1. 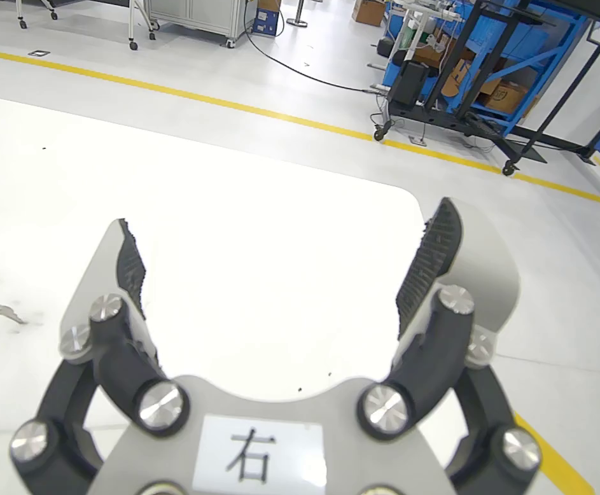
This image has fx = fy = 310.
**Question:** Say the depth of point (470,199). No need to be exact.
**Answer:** 1.9 meters

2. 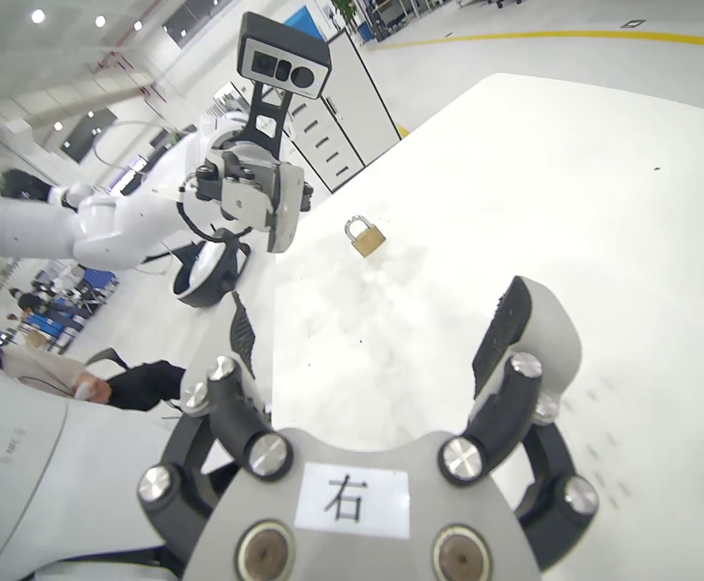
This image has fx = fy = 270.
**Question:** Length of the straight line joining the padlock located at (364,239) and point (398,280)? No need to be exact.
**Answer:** 0.1 meters

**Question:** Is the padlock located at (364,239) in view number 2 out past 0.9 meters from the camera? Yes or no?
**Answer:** no

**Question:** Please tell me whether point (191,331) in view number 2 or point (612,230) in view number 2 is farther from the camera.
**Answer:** point (191,331) in view number 2

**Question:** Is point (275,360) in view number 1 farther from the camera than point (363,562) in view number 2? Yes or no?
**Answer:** yes

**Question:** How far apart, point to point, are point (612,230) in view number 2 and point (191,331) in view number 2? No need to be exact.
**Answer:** 2.7 meters

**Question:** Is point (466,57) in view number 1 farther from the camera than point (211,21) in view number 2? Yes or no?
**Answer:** no

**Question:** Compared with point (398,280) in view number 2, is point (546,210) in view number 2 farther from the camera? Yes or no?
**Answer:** no

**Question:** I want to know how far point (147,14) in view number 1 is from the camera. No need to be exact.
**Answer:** 2.6 meters

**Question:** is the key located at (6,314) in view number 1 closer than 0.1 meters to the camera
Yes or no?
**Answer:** no

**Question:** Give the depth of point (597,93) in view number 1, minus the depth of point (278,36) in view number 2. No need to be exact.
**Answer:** 2.2 meters

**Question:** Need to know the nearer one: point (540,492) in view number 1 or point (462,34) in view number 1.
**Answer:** point (540,492) in view number 1

